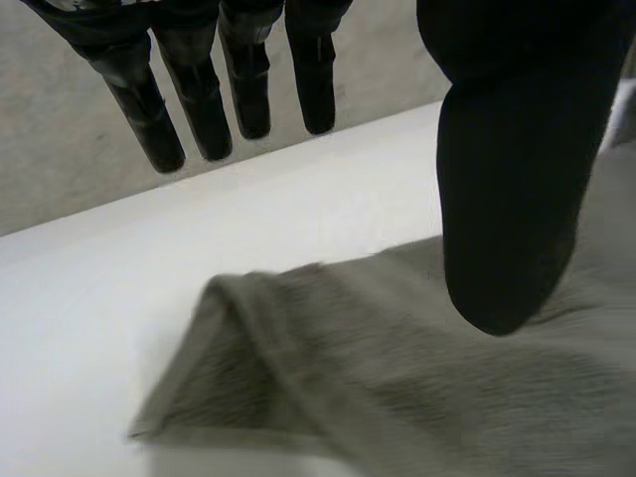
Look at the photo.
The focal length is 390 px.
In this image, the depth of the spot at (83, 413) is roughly 0.31 m.
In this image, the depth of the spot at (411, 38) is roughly 0.78 m.
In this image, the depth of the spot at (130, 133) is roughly 0.61 m.
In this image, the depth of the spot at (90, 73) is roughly 0.56 m.
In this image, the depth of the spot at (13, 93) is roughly 0.53 m.
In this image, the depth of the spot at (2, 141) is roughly 0.54 m.
